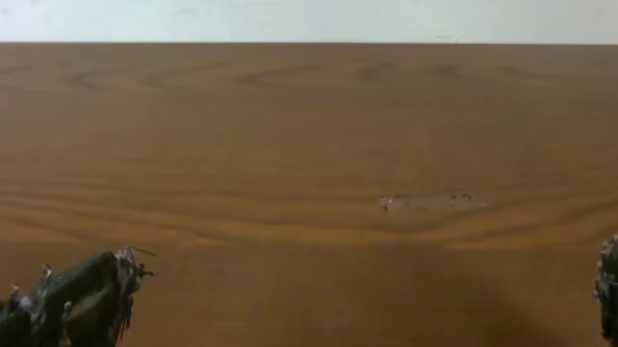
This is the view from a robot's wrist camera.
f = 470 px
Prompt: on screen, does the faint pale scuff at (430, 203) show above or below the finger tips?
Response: In the image, the faint pale scuff at (430, 203) is above the finger tips.

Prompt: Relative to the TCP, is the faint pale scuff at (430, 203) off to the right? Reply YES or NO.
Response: YES.

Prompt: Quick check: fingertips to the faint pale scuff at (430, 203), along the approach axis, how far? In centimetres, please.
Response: 22.8 centimetres from the fingertips.

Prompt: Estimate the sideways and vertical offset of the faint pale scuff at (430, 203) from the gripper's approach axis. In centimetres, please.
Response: Move the gripper 5.7 centimetres to the right and 13.5 centimetres down.

